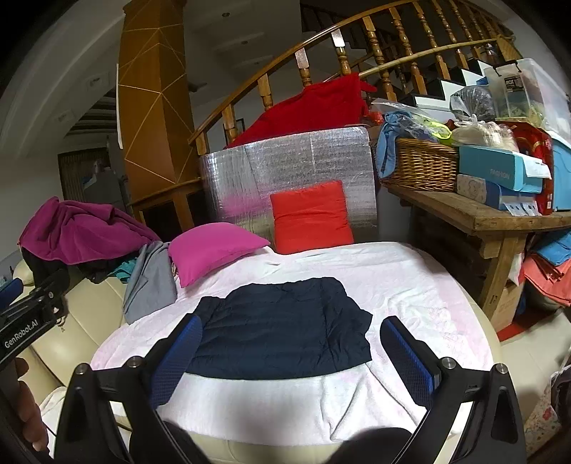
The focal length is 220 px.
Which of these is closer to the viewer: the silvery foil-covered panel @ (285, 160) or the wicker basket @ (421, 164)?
The wicker basket
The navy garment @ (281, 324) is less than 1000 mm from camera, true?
Yep
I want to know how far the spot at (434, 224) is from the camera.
Around 1011 mm
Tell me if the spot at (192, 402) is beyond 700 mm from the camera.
Nope
